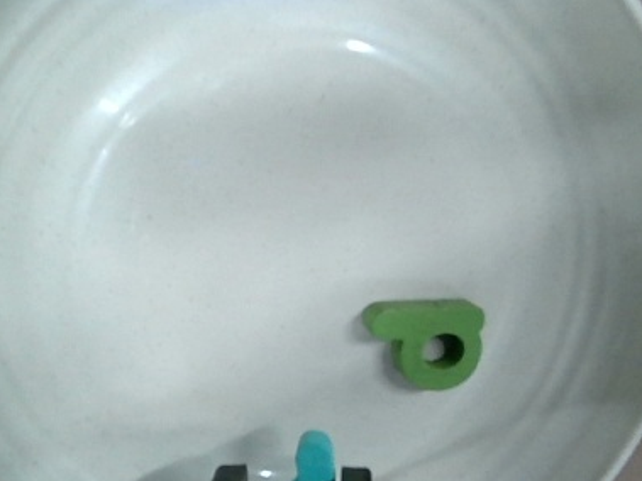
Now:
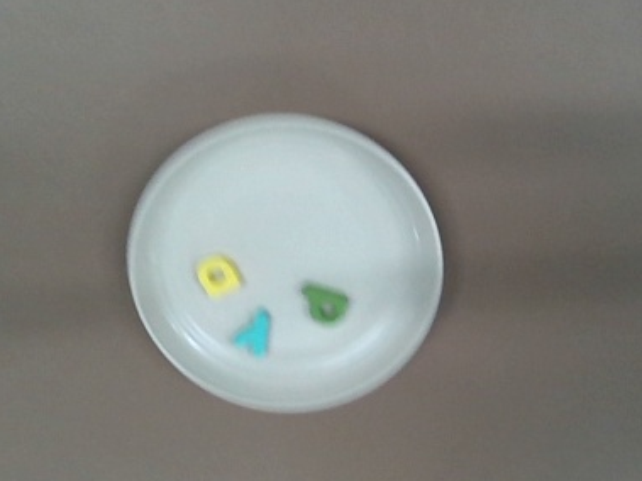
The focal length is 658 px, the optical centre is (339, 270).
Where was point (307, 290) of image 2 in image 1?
[378, 322]
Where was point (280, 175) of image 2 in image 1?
[215, 53]
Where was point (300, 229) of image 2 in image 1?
[312, 181]
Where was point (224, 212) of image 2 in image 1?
[107, 203]
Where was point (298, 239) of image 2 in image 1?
[316, 208]
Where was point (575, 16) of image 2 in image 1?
out of view
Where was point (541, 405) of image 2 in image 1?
out of view
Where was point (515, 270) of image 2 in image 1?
out of view
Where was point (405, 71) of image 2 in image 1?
out of view
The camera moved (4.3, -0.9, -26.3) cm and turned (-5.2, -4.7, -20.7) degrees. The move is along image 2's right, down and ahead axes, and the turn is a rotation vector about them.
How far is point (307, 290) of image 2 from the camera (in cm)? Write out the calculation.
Match in image 1: (378, 322)
Lens distortion: small
With the camera's turn undone = (378, 322) rotated by (5.2, 4.7, 20.7) degrees = (421, 284)
Parallax in x = 421 - 307 = 114 px
Pixels from centre = 421 - 339 = 82 px
Depth = (focal length * move right - pixels from centre * move ahead) / parallax = (658 * 4.3 - 82 * (-26.3)) / 114 = (2829.4 - (-2156.6)) / 114 = 4986 / 114 = 43.7 cm
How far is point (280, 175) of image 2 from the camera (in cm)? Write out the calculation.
Match in image 1: (215, 53)
Lens distortion: small
With the camera's turn undone = (215, 53) rotated by (5.2, 4.7, 20.7) degrees = (363, -34)
Parallax in y = -34 - 175 = -209 px
Pixels from centre = -34 - 270 = -304 px
Depth = (focal length * move down - pixels from centre * move ahead) / parallax = (658 * (-0.9) - (-304) * (-26.3)) / (-209) = (-592.2 - 7995.2) / (-209) = -8587.4 / (-209) = 41.1 cm
